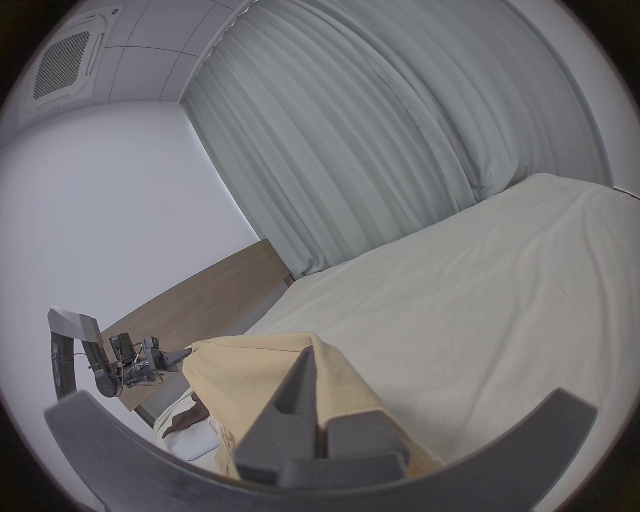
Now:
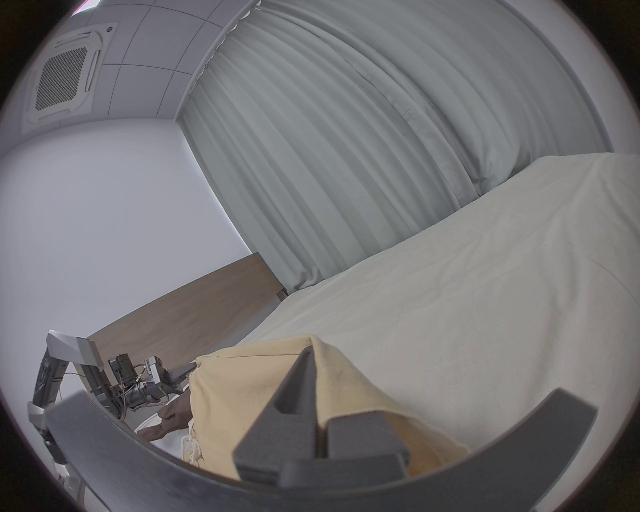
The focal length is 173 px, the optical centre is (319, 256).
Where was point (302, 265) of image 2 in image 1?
[309, 252]
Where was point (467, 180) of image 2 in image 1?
[468, 187]
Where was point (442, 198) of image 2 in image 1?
[443, 200]
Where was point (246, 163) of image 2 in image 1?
[257, 152]
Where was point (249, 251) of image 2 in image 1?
[257, 238]
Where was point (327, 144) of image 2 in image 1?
[341, 141]
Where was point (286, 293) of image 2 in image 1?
[293, 279]
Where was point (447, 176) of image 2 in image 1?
[450, 182]
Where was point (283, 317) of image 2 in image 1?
[296, 301]
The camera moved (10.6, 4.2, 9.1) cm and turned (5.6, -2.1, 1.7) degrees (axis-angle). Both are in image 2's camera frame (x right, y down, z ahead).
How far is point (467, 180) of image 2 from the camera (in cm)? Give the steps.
Same point in image 1: (468, 187)
Lens distortion: too large to triangulate
Estimated depth: about 64.5 cm
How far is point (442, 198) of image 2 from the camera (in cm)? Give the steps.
Same point in image 1: (443, 200)
Lens distortion: too large to triangulate
Estimated depth: about 78.1 cm
